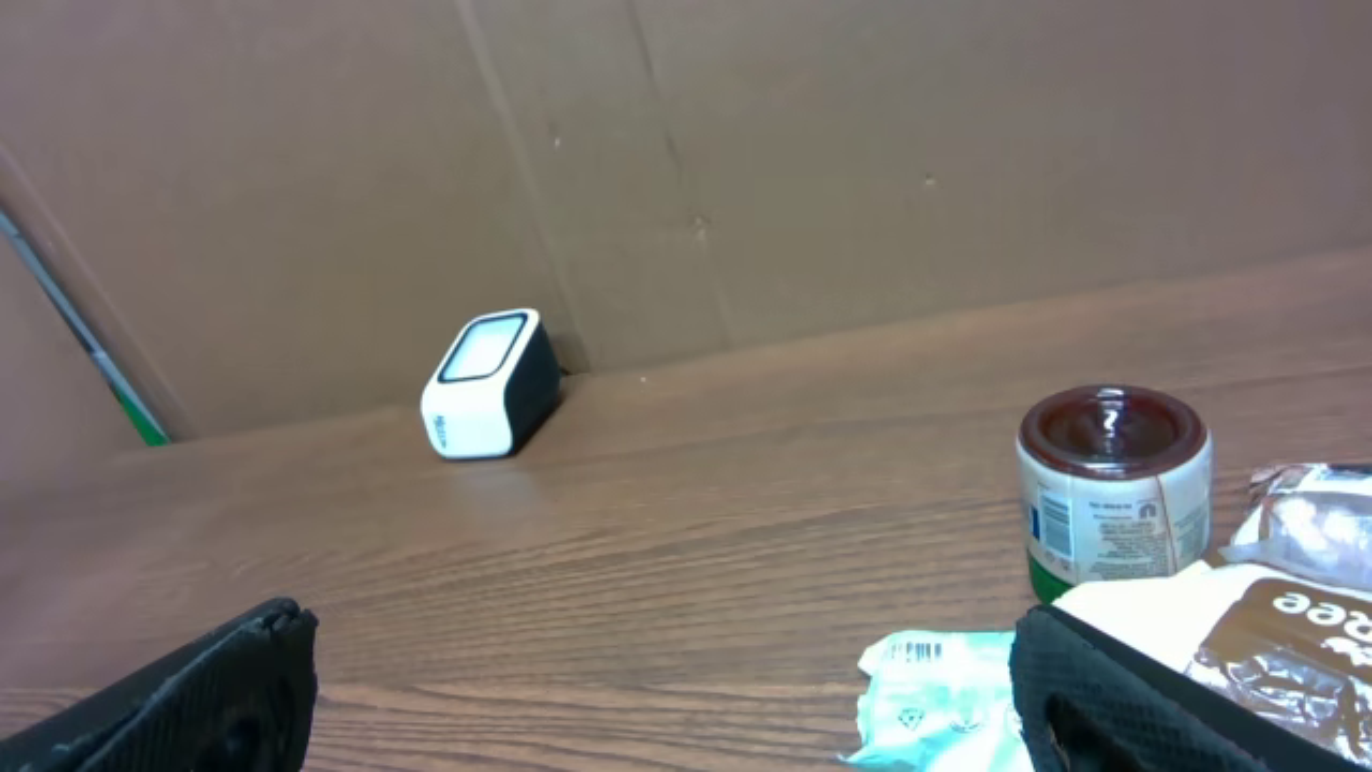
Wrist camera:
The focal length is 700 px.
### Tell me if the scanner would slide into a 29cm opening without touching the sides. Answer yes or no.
Yes

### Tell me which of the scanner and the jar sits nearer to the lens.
The jar

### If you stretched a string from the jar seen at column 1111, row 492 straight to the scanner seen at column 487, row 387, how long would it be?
Approximately 45.4cm

